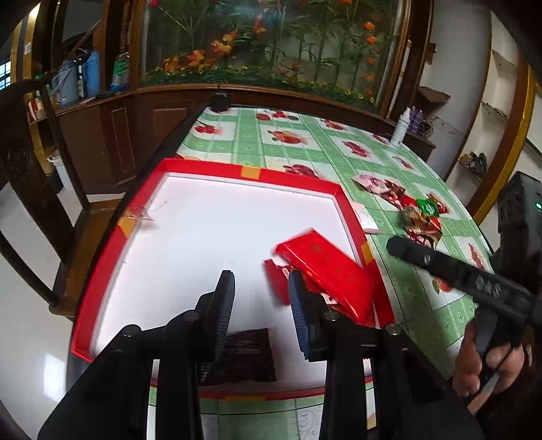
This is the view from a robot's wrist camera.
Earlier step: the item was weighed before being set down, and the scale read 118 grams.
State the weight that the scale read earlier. 118 grams
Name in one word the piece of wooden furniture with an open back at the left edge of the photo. Chair
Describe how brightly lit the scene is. The scene is brightly lit, with the tabletop and objects clearly visible.
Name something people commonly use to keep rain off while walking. An umbrella
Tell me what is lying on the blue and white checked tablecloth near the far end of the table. The checked tablecloth is actually green and white, and some red and shiny wrapped items are lying on it.
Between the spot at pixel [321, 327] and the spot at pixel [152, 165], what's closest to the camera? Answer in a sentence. The nearer to the camera, of the spot at pixel [321, 327] and the spot at pixel [152, 165], is the spot at pixel [321, 327].
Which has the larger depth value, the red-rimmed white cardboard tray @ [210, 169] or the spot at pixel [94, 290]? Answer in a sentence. Given the red-rimmed white cardboard tray @ [210, 169] and the spot at pixel [94, 290], the farther one from the lens is the red-rimmed white cardboard tray @ [210, 169].
